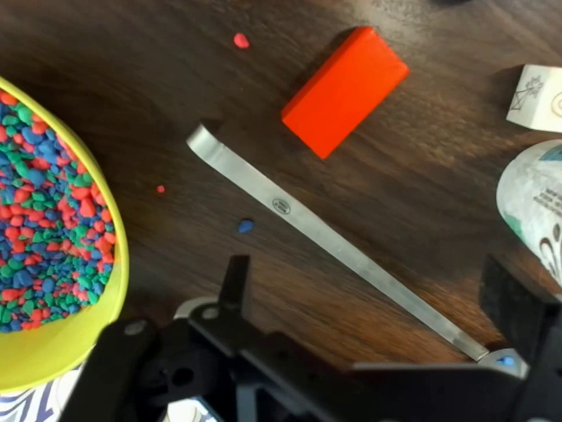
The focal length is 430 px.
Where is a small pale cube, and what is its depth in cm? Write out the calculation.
Pixel: (557, 99)
Opposite edges: (552, 132), (561, 67)
Span in the image = √((561 − 552)² + (132 − 67)²) = 66 px
True span ≈ 3.1 cm
Distance from the camera = focal length × true span / span in the image = 430 × 3.1 / 66 = 20.2 cm
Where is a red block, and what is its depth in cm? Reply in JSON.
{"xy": [345, 94], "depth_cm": 20.7}
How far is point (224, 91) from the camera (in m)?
0.233
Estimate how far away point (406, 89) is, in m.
0.235
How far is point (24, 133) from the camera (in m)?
0.206
